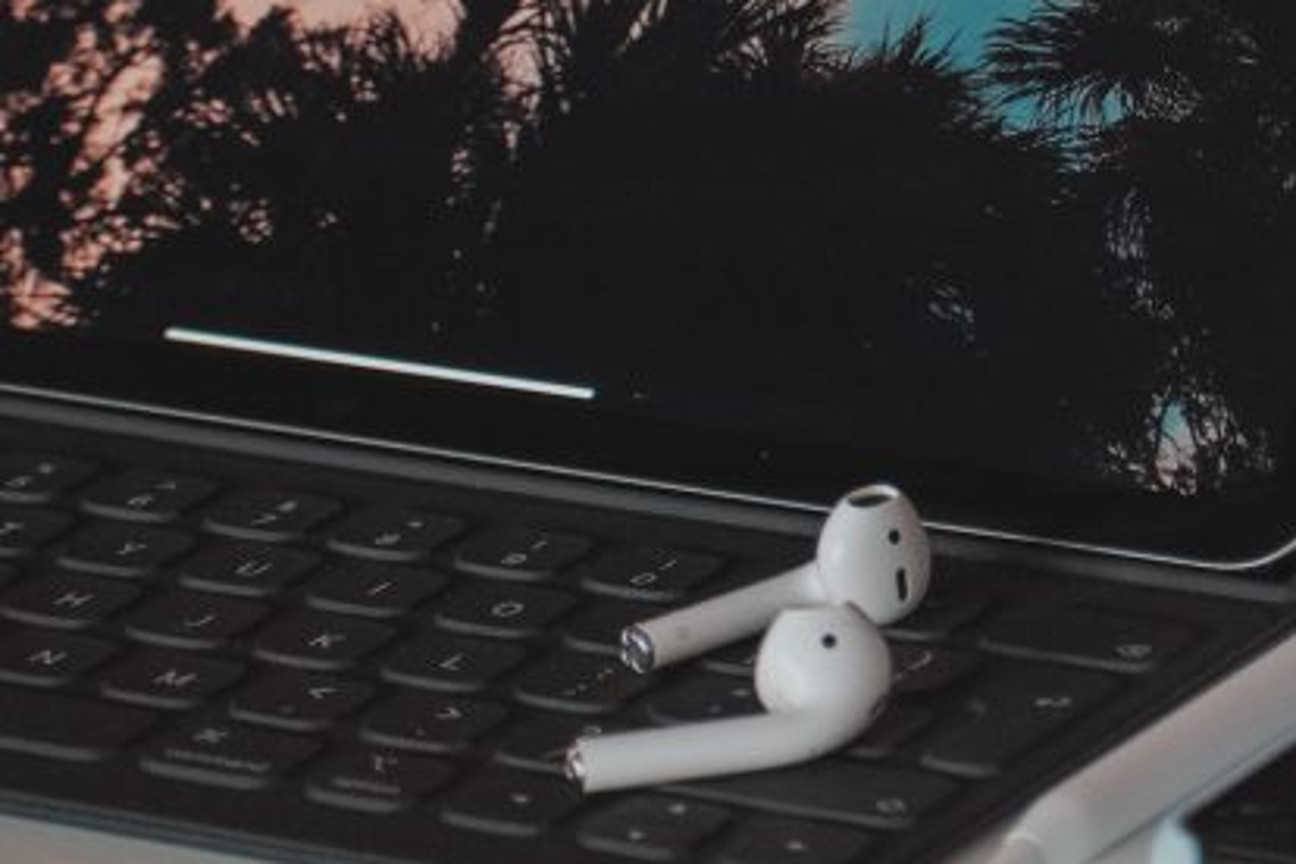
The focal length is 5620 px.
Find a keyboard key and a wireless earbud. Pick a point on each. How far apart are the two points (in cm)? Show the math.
Keyboard key: pixel (834, 793), depth ≈ 64.6 cm
Wireless earbud: pixel (793, 721), depth ≈ 65.1 cm
Difference in the image plane ≈ 0.9 cm
Depth difference = 65.1 - 64.6 = 0.5 cm
Distance = sqrt(difference in the image plane^2 + depth difference^2) = sqrt(0.9^2 + 0.5^2) = 1.0 cm
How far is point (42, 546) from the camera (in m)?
0.720
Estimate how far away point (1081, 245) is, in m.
0.755
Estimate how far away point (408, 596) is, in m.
0.701
